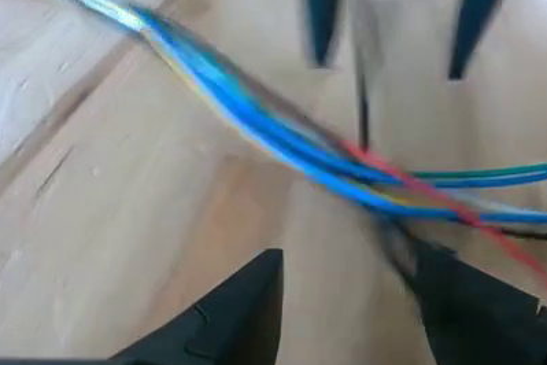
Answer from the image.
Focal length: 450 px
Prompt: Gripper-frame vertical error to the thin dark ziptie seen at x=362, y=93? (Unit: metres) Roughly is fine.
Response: Up by 0.03 metres.

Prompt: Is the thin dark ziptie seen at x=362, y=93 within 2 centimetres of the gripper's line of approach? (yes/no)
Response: No.

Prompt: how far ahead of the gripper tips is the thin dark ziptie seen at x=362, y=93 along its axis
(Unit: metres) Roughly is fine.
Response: Approximately 0.10 metres.

